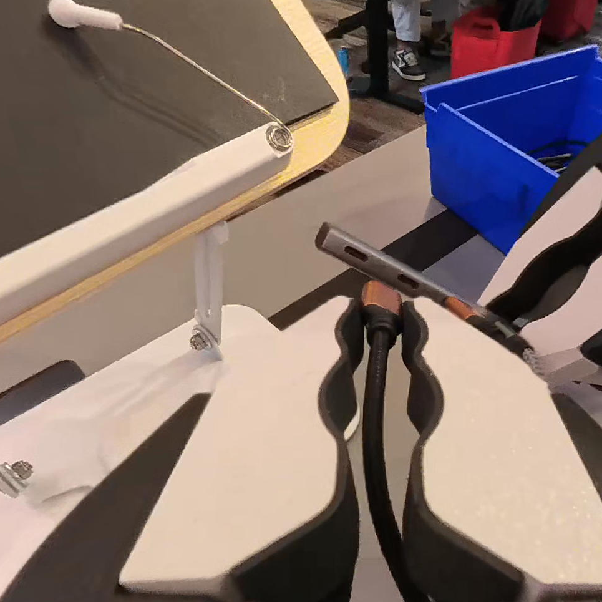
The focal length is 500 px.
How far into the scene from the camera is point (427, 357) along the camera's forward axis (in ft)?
0.326

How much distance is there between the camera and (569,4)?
279.5 cm

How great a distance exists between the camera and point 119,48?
9.07 inches

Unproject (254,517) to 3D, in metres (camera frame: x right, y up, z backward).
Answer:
(-0.006, -0.031, -0.070)

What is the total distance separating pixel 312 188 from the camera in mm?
546

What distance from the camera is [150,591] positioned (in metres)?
0.063

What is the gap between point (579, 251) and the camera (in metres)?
0.179

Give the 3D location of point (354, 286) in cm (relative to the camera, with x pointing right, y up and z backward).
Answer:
(4.8, 0.9, -42.3)

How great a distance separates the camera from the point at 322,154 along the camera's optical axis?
26.5 cm

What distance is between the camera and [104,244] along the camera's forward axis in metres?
0.190

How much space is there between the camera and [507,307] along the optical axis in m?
0.197
